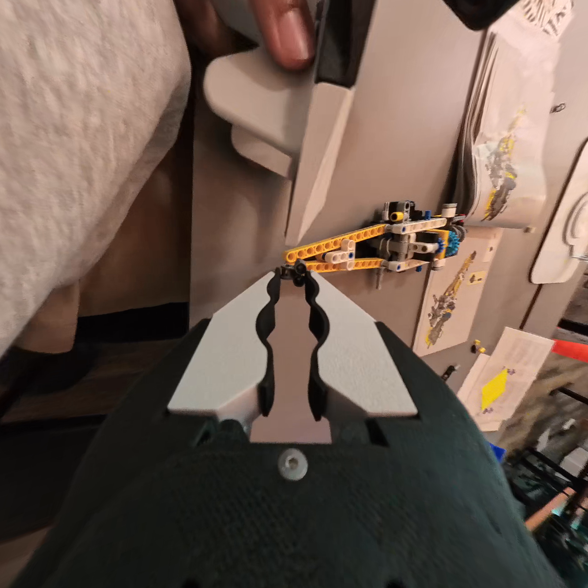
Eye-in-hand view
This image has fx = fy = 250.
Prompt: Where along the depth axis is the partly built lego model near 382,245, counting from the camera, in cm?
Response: 22.2

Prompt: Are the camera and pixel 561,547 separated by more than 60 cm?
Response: Yes.

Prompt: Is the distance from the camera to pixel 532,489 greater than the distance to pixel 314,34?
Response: Yes.

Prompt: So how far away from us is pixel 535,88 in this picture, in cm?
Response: 27.1

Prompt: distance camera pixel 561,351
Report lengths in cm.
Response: 225.0

